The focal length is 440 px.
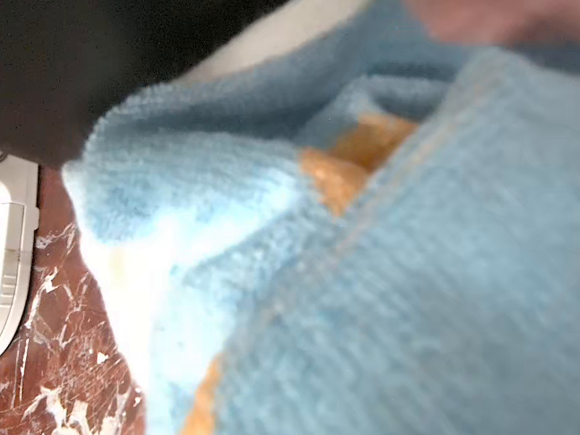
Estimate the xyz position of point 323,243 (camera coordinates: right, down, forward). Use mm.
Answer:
(4, 3, 60)

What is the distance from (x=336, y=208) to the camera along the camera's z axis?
6.2 cm

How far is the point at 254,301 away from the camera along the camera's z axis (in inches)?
2.36

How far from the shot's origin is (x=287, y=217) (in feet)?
0.20

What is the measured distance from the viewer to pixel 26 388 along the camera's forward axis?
0.811 ft

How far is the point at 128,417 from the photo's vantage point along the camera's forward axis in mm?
197

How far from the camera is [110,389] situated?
0.21m

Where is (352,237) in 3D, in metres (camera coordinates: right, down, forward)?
(0.007, 0.002, 0.060)

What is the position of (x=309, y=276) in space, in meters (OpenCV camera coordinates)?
(0.002, 0.007, 0.059)

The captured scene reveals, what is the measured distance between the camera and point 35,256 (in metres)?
0.27

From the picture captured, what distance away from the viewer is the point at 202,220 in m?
0.07

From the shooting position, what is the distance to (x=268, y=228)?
0.205 ft
